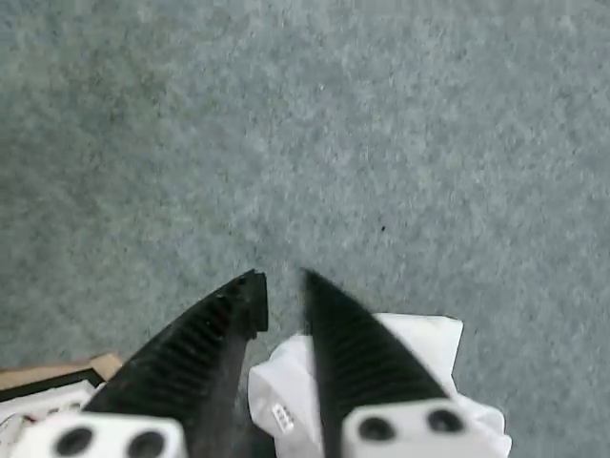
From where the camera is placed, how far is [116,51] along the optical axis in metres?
0.235

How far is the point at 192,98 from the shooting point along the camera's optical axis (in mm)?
244

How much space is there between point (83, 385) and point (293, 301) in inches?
4.65

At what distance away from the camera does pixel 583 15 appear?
325 millimetres

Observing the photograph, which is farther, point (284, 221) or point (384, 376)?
point (284, 221)

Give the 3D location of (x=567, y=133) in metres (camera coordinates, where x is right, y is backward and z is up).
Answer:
(0.197, -0.320, 0.066)

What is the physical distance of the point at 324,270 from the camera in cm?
26.7

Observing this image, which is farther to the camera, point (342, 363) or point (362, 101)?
point (362, 101)

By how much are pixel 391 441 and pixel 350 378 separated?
1.8 cm

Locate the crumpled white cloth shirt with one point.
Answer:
(434, 339)

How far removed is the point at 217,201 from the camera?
0.247 meters

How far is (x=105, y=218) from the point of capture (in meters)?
0.231

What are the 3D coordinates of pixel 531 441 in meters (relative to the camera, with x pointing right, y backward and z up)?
(0.162, -0.304, -0.153)

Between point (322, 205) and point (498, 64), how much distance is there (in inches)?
6.46

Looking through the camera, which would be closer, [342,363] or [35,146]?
[342,363]

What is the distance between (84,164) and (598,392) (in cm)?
38.0

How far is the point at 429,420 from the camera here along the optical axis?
77 mm

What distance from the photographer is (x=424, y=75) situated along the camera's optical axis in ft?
0.947
